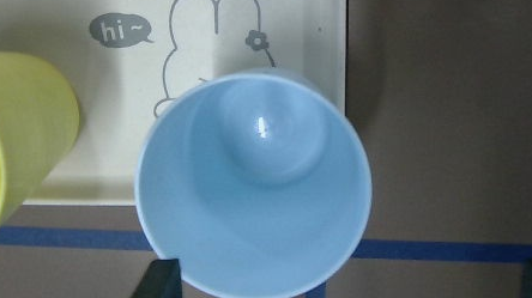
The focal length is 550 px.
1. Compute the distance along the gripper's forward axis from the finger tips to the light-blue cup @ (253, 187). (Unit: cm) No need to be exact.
9cm.
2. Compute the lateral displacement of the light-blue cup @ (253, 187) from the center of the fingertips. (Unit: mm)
Left: 39mm.
